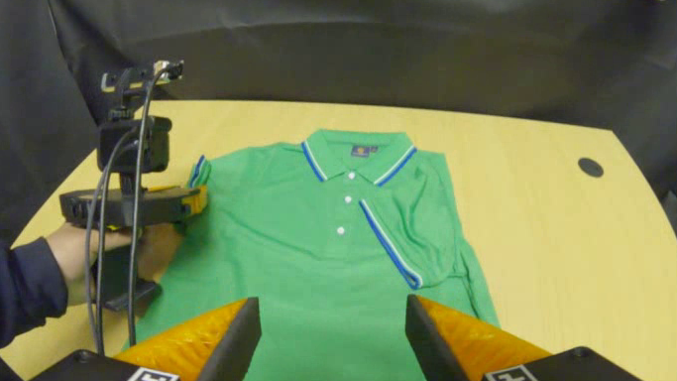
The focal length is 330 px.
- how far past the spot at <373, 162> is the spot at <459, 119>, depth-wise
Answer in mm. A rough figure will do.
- The additional distance from the camera to the spot at <459, 119>, beyond the spot at <373, 162>, is 88 mm.
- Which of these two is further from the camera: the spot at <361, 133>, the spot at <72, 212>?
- Depth comparison of the spot at <361, 133> and the spot at <72, 212>: the farther is the spot at <361, 133>.
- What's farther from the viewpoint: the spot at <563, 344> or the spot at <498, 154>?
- In terms of distance to the camera, between the spot at <563, 344> and the spot at <498, 154> the larger belongs to the spot at <498, 154>.
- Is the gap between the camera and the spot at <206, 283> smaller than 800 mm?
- Yes
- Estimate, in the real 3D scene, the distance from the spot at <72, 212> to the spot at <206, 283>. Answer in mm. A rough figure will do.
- The distance of the spot at <72, 212> from the spot at <206, 283> is about 173 mm.
